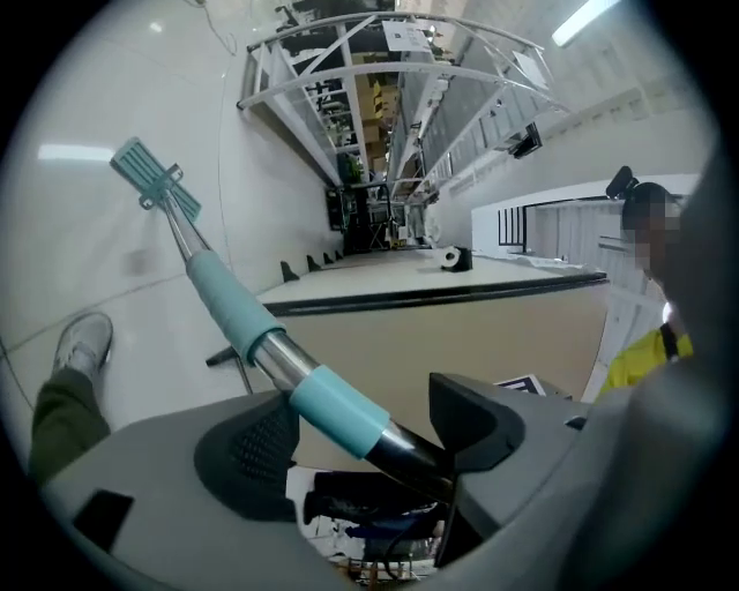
### Estimate the extra distance from the camera to point column 404, row 313 compared with point column 267, row 329. Report lengths in millimeters. A rough figure will do. Leave out the unit.
438

### Which is the far one, the pole at column 248, row 329 or point column 295, row 334?
point column 295, row 334

### Looking at this photo, would you say point column 523, row 267 is nearer to the camera than point column 223, row 204?
Nope

### which is nearer, point column 342, row 364 or point column 231, row 329
point column 231, row 329

